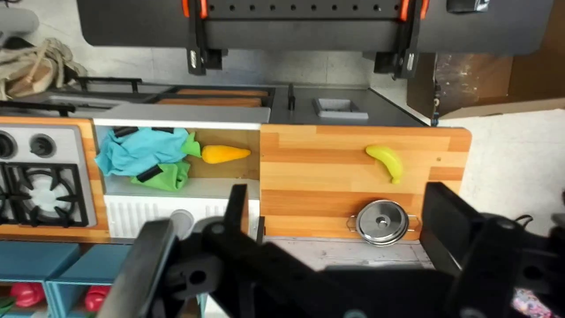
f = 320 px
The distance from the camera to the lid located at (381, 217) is 66.1 cm.
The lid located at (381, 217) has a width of 9.7 cm.
